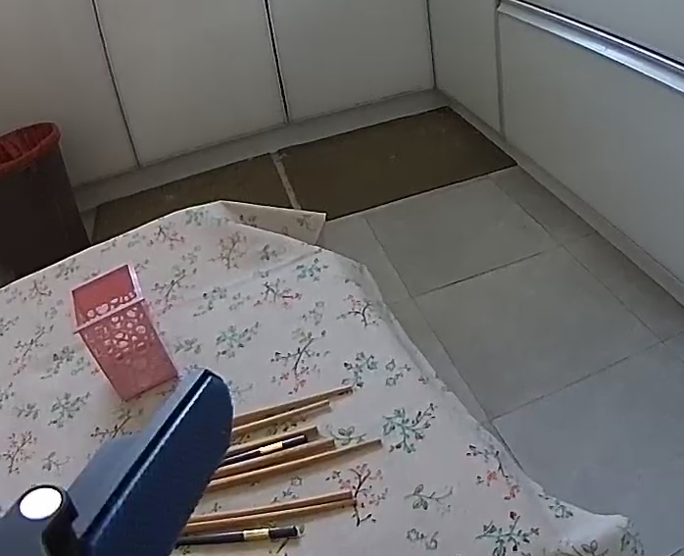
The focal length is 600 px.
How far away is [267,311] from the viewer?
65.8 centimetres

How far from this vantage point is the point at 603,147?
0.88m

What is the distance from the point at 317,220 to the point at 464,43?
2.134 ft

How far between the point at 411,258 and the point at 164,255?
1.680 ft

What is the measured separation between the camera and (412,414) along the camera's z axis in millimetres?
508

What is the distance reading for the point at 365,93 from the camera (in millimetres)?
1528

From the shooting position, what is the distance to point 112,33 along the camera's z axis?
127.3 cm

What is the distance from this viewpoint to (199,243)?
776 millimetres

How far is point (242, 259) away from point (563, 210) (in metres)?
0.70

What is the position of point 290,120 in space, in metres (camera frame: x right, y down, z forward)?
(-0.140, -0.400, 1.524)

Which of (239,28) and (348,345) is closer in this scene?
(348,345)

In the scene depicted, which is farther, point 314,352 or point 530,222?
point 530,222

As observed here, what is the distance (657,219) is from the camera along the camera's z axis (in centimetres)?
80.4

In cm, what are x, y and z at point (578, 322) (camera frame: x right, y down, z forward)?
(37.1, 7.5, 90.7)

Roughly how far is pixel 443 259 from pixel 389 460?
2.205 ft

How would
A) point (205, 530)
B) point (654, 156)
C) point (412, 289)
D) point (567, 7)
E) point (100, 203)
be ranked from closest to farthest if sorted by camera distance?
point (205, 530), point (654, 156), point (567, 7), point (412, 289), point (100, 203)

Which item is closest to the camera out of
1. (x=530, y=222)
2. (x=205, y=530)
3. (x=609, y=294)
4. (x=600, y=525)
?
(x=600, y=525)

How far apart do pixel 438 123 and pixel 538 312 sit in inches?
30.62

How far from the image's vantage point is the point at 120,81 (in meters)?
1.35

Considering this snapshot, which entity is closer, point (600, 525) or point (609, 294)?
point (600, 525)

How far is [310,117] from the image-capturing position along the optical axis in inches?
60.28

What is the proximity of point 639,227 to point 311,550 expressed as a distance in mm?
716

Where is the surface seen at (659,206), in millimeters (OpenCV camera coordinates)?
(458, -99, 789)
